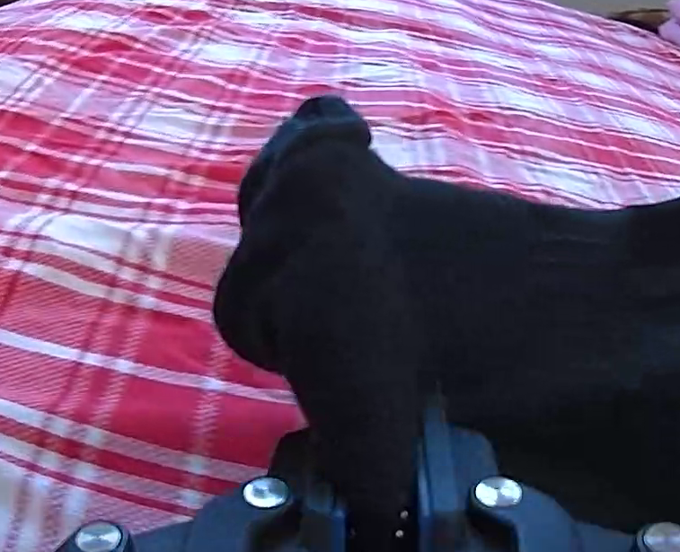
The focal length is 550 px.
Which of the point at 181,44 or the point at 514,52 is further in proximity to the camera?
the point at 514,52

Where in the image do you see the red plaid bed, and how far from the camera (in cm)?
(39, 217), 26.9 cm

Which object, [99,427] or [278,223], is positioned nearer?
[278,223]

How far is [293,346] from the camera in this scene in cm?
9.9

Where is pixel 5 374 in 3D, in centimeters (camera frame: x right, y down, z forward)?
(-13.7, 4.2, 19.3)

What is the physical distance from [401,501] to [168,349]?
163 millimetres

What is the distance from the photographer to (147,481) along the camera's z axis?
17.9 centimetres

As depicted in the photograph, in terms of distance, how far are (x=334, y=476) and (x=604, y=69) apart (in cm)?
90.0

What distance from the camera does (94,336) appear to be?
223 mm

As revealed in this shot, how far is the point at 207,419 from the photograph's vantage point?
0.205 m

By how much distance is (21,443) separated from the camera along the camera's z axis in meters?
0.173

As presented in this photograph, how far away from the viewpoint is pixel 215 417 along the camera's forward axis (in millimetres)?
206

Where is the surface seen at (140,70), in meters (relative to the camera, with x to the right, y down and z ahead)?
(-0.183, -0.182, 0.448)

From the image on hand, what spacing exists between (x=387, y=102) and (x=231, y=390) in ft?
1.132

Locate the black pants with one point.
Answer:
(578, 316)

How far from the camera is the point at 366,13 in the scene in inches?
29.28

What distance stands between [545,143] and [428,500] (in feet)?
1.528

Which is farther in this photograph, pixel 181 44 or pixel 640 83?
pixel 640 83

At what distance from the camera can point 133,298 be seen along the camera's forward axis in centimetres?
24.5
